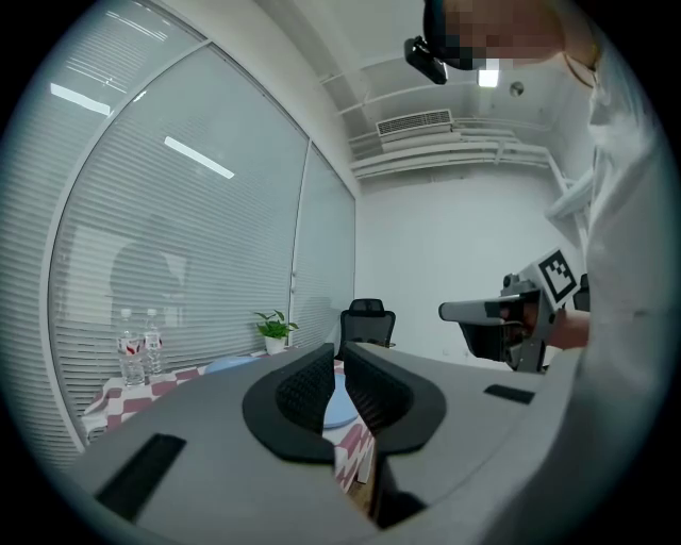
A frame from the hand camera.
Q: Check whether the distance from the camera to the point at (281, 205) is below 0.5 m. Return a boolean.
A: False
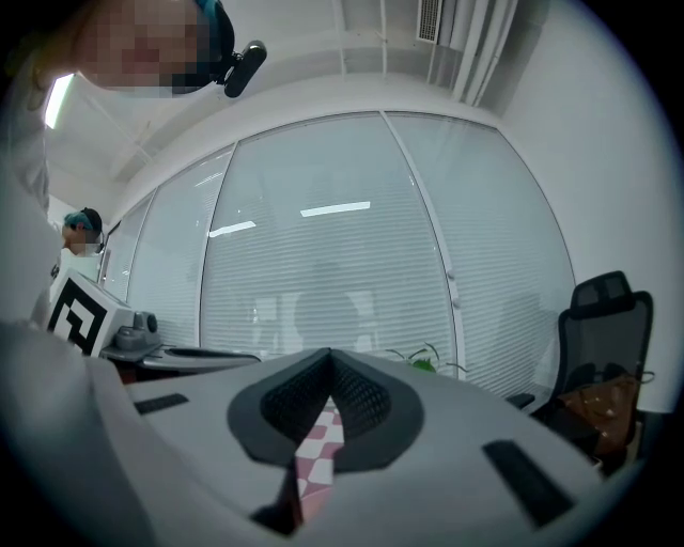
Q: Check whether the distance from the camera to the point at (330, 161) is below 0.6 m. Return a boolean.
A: False
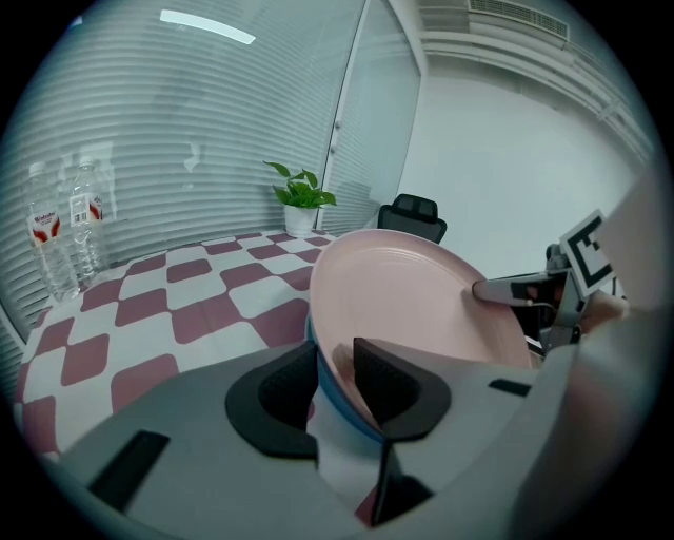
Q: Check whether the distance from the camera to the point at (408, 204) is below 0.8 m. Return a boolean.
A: False
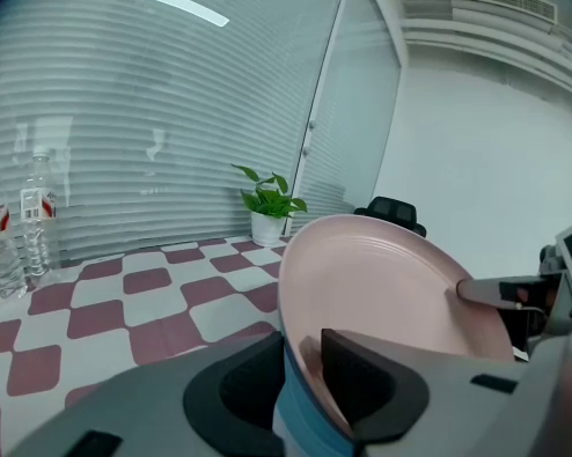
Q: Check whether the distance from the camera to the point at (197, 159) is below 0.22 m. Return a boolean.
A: False
